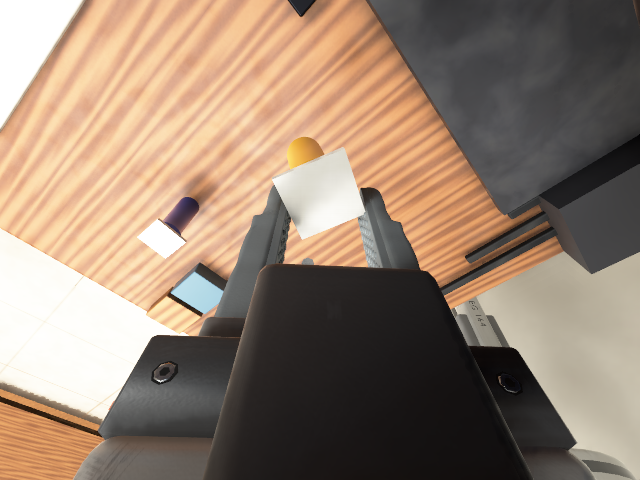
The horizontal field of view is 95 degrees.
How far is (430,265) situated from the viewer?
1.354 ft

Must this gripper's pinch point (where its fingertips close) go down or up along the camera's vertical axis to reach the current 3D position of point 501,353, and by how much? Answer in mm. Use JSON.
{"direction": "down", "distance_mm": 48}

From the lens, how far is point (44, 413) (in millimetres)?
1953

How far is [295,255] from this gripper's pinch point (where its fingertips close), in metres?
0.24

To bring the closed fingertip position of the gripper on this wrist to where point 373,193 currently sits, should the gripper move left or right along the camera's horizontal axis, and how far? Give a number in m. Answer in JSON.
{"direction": "right", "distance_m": 0.025}

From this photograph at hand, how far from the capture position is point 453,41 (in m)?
0.26

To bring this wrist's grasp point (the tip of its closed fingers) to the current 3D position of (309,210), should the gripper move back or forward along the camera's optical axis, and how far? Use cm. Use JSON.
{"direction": "back", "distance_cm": 2.9}

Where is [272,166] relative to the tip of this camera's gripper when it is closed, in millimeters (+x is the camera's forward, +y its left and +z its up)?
(166, 57, 60)

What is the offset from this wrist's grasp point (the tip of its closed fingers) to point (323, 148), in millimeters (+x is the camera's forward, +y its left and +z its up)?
(155, -1, 77)

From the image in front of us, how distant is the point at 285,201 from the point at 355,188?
33mm

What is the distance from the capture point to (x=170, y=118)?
30.5 centimetres

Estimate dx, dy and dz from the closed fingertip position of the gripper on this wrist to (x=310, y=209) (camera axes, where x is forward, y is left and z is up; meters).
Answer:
(-0.029, 0.008, -0.009)

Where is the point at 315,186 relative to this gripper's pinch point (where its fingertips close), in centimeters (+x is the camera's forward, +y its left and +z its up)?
(-3.5, 0.5, 0.1)

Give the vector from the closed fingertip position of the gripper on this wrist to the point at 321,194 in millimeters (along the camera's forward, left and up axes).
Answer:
(-33, 2, -3)

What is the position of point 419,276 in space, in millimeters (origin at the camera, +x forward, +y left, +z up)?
(50, -17, -6)

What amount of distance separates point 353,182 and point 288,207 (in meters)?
0.03

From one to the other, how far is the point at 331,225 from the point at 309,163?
0.03 meters

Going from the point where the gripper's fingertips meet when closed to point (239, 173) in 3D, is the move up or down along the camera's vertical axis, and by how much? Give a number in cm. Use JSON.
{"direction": "up", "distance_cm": 5.3}

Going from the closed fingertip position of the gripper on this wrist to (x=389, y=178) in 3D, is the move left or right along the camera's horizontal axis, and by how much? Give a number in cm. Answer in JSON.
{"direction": "right", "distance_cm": 7.8}

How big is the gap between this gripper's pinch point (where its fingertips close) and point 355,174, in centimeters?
18.3
